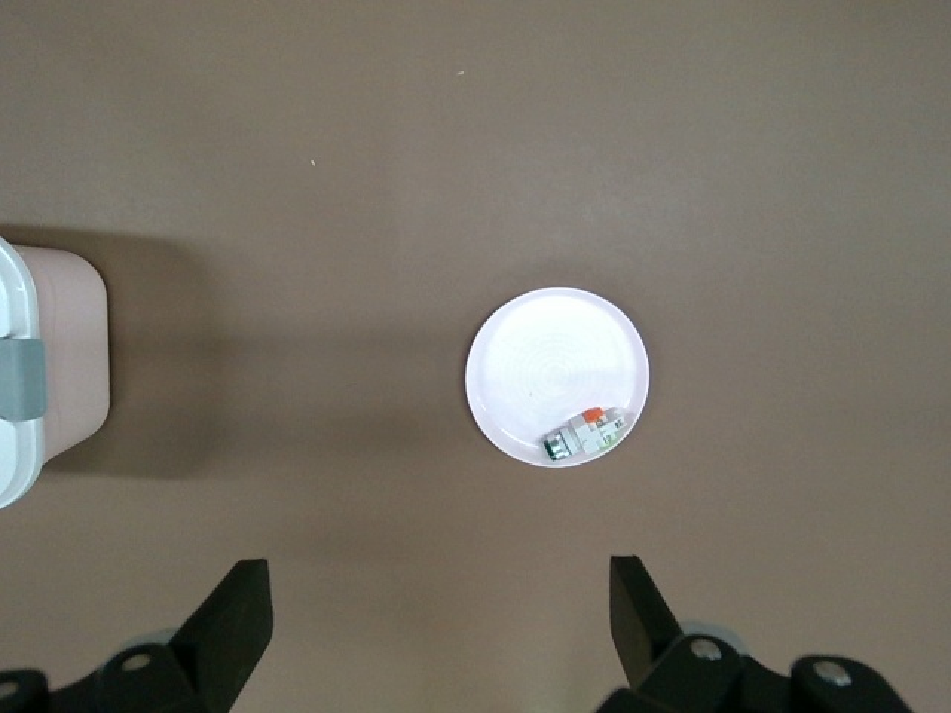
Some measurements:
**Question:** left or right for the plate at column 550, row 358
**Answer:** right

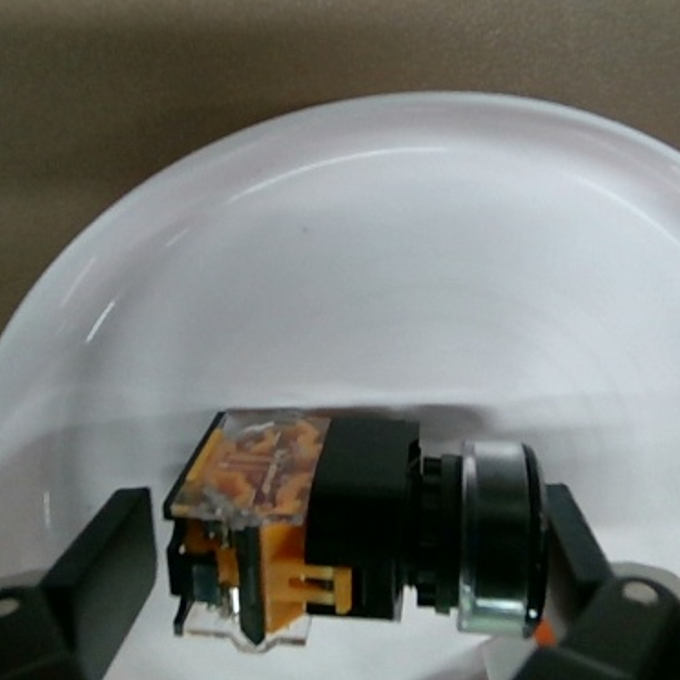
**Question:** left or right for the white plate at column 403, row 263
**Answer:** right

